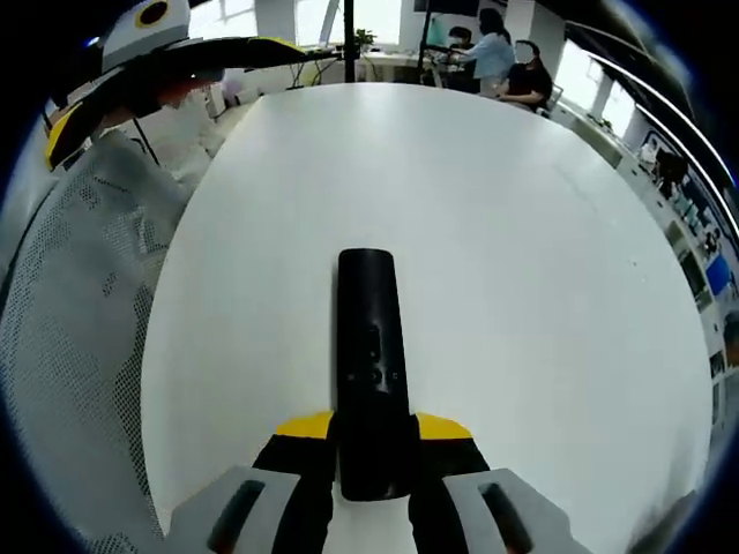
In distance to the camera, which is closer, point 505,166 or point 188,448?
point 188,448

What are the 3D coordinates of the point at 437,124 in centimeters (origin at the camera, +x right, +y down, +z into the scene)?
(11.0, -28.6, 32.2)

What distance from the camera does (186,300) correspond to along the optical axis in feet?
0.506

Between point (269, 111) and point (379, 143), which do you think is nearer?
point (379, 143)

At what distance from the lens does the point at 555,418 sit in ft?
0.392

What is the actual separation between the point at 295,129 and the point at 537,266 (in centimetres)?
36.7

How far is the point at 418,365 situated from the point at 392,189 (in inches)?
6.45

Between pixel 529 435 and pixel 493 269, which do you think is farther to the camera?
pixel 493 269

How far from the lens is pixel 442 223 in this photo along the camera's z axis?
19.9 centimetres

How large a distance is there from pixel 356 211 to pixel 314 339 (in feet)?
0.381

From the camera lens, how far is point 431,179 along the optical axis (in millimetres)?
232

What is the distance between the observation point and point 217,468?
10.0cm

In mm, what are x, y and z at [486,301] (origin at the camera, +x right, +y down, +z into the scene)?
(84, 5, 163)

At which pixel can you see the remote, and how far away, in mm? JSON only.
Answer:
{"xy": [371, 358], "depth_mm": 120}

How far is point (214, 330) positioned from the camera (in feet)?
0.476

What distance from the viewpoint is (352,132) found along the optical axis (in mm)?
287

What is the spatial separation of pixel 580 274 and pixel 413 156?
0.231 m

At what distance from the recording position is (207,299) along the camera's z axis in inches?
6.14
